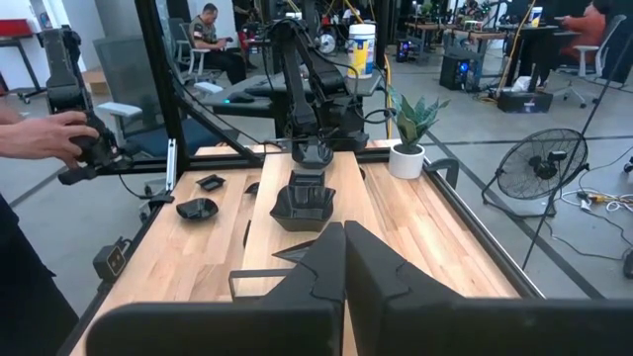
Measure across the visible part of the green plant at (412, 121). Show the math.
Physical size ≈ 14.4 cm
Edge pixels: (405, 153), (416, 103)
Apparent size = √((416 - 405)² + (153 - 103)²) = 51 px
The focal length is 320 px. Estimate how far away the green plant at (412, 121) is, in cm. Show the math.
Distance = focal length × physical size / apparent size = 320 × 14.4 / 51 = 90.4 cm
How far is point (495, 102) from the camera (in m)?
4.397
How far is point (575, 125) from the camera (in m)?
3.600
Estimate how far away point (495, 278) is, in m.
0.581
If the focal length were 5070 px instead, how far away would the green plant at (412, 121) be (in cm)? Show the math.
Distance = focal length × physical size / apparent size = 5070 × 14.4 / 51 = 1431.5 cm
